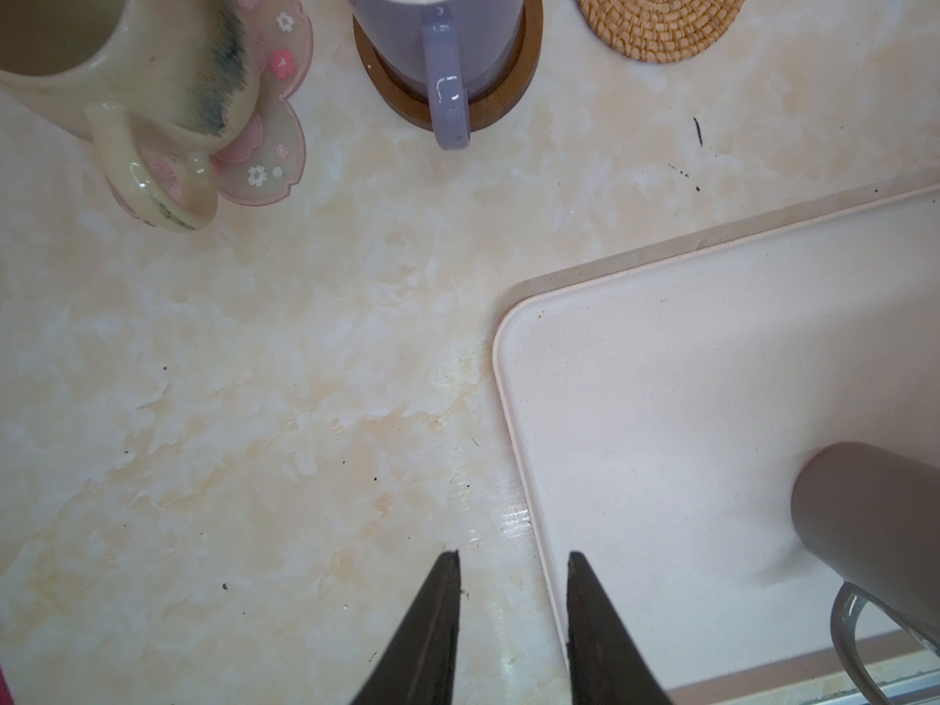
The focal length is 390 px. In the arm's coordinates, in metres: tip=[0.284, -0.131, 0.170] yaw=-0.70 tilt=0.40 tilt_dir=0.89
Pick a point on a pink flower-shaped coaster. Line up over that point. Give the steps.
Pink flower-shaped coaster: pixel (267, 165)
Spot straight below the gripper: (509, 415)
Gap right in the image ~ -0.148 m
Gap up in the image ~ 0.143 m
Image right, in the arm's axes = (cos(yaw), sin(yaw)) = (cos(-0.70), sin(-0.70)) = (0.765, -0.644)
Image up, in the arm's axes = (-sin(yaw), cos(yaw)) = (0.644, 0.765)
Move = gap right * image right + gap up * image up = -0.148 * (0.765, -0.644) + 0.143 * (0.644, 0.765) = (-0.021, 0.205) m
Target = tip + move = (0.284, -0.131) + (-0.021, 0.205) = (0.263, 0.074) m
Distance to move = sqrt((-0.021)**2 + 0.205**2) = 0.206 m
Lined up to begin with (within 0.02 m)? 0.206 >= 0.02, so no
